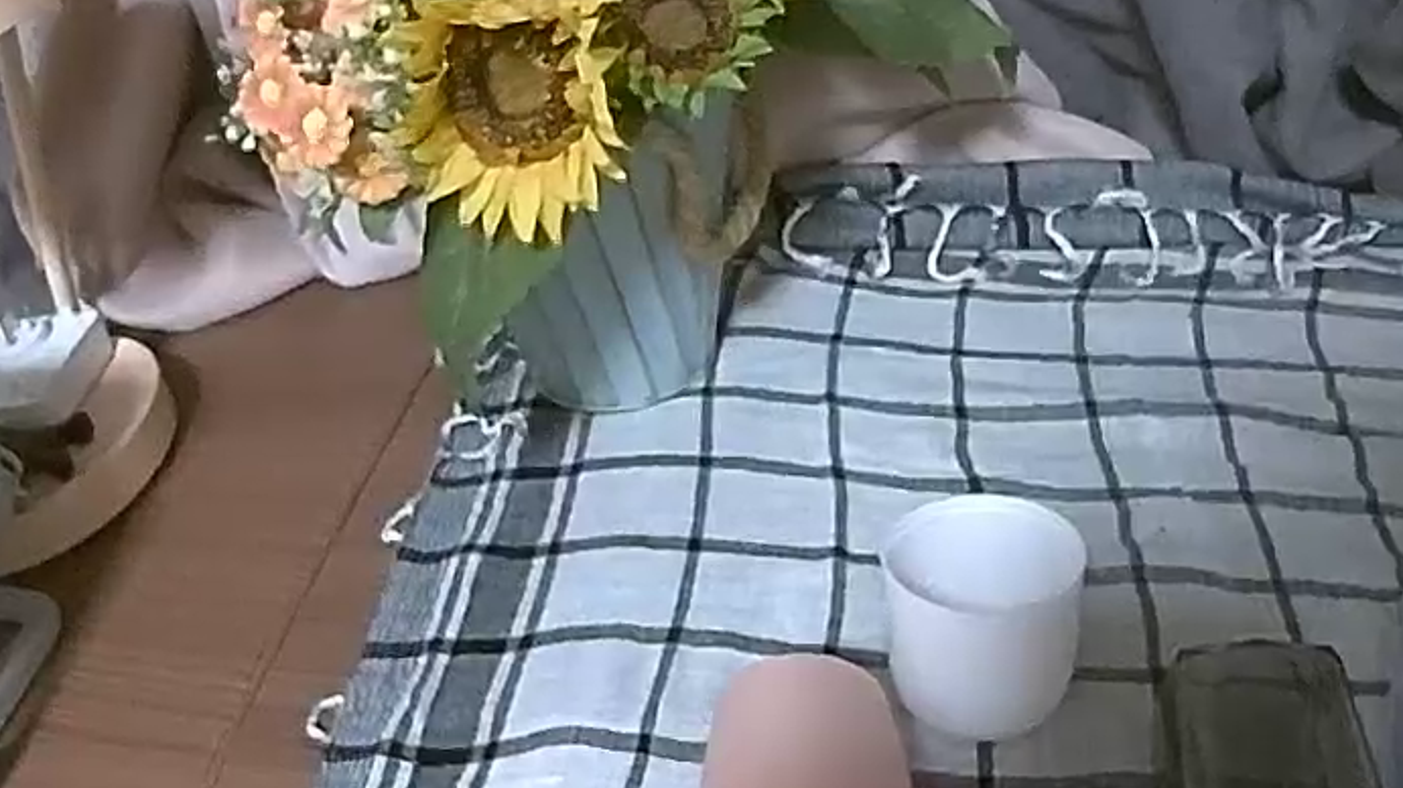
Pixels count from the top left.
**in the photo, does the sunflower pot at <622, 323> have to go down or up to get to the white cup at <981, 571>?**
down

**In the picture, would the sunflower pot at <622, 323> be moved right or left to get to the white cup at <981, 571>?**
right

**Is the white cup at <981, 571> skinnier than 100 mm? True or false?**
true

